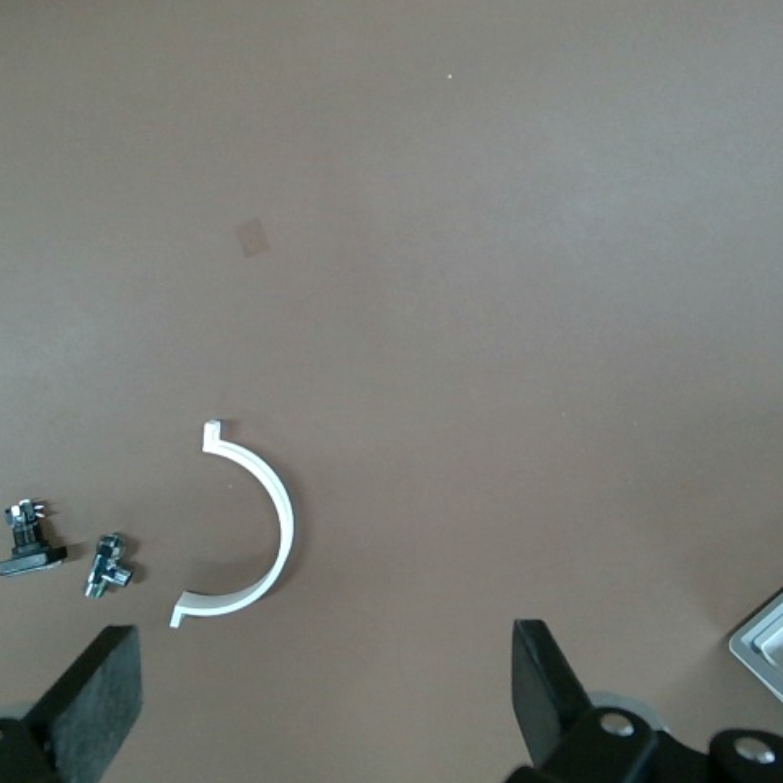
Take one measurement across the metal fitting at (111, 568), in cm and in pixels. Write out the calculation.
Actual size ≈ 5.5 cm
Edge pixels: (105, 592), (121, 536)
Apparent size = √((121 − 105)² + (592 − 536)²) = 58 px
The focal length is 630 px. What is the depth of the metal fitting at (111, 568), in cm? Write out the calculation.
Depth = focal length × actual size / apparent size = 630 × 5.5 / 58 = 59.7 cm
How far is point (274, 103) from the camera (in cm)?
53.6
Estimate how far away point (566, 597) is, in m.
0.58
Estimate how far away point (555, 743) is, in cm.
11.3
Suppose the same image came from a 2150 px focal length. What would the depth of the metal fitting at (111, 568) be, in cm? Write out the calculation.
Depth = focal length × actual size / apparent size = 2150 × 5.5 / 58 = 203.9 cm
